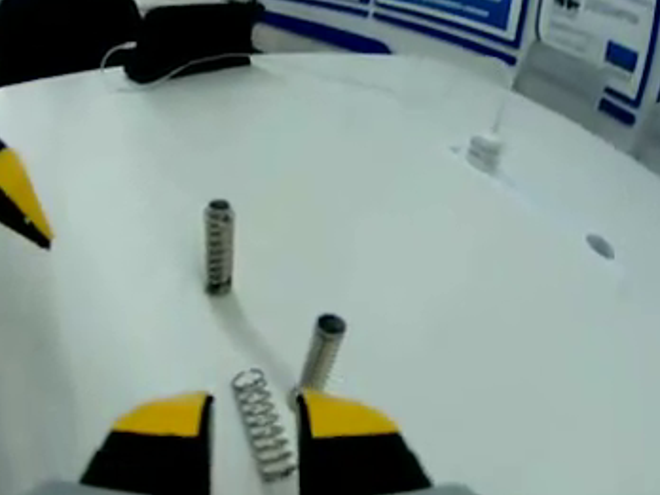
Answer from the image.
**the depth at the surface at (442,355)? (Unit: metres) Number only.**
0.214

**the depth at the surface at (217,135)? (Unit: metres) Number only.**
0.388

**the depth at the surface at (165,116)? (Unit: metres) Number only.**
0.414

**the depth at the surface at (285,456)? (Unit: metres) Number only.**
0.152

